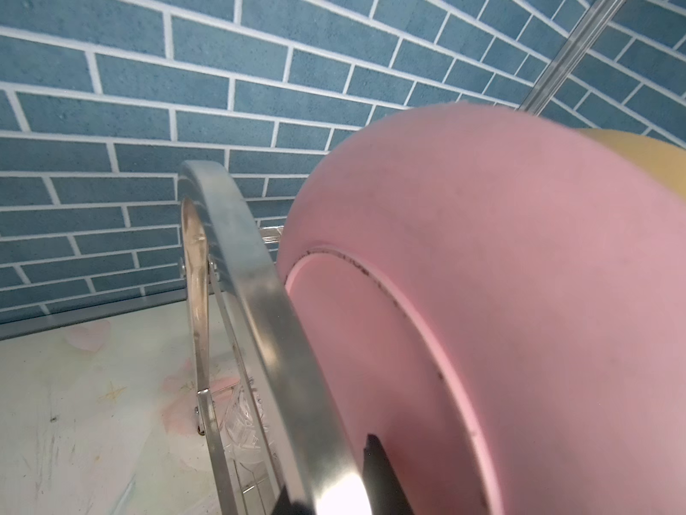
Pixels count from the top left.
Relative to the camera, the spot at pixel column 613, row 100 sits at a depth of fifty-eight centimetres.
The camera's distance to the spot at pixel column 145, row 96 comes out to thirty-one centimetres.
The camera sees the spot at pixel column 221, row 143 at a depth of thirty-eight centimetres.
